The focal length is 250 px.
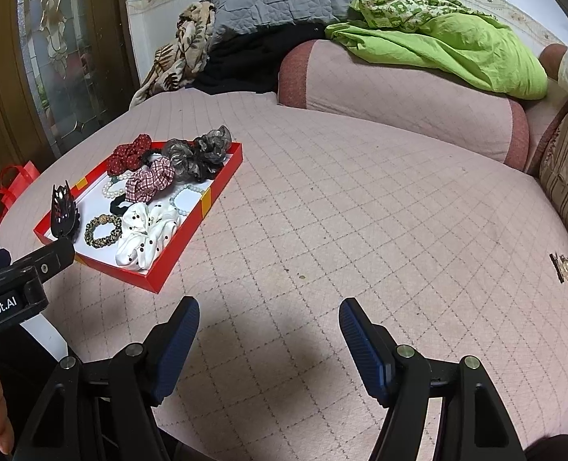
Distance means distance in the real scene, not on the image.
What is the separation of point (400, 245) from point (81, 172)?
60.7 cm

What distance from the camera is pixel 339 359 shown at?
17.6 cm

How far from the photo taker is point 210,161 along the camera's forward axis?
0.32m

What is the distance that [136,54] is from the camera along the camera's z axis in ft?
2.83

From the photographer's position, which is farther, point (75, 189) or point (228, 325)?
point (75, 189)

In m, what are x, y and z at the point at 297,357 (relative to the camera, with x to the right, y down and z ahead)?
(0.012, 0.100, 0.178)

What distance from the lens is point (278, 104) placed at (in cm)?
65.4

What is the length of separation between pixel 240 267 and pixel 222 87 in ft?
2.23

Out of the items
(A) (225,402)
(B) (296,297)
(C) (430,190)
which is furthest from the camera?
(C) (430,190)

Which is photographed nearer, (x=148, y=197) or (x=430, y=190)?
(x=148, y=197)

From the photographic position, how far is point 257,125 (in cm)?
51.1

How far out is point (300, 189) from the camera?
1.116ft

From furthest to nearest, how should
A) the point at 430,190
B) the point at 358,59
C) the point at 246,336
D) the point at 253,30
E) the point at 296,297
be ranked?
the point at 253,30 > the point at 358,59 > the point at 430,190 > the point at 296,297 > the point at 246,336

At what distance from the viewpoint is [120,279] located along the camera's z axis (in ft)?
0.71

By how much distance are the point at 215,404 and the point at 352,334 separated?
0.13 metres

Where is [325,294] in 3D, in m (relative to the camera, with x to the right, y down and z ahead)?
(0.038, 0.059, 0.222)

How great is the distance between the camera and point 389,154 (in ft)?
1.40

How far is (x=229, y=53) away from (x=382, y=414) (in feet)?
3.08

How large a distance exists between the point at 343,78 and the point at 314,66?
0.286 ft

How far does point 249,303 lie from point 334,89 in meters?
0.61

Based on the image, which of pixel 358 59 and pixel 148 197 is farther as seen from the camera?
pixel 358 59

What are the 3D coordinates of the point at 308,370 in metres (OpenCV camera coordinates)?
(0.020, 0.109, 0.171)

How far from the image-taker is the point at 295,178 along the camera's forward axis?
0.36 meters
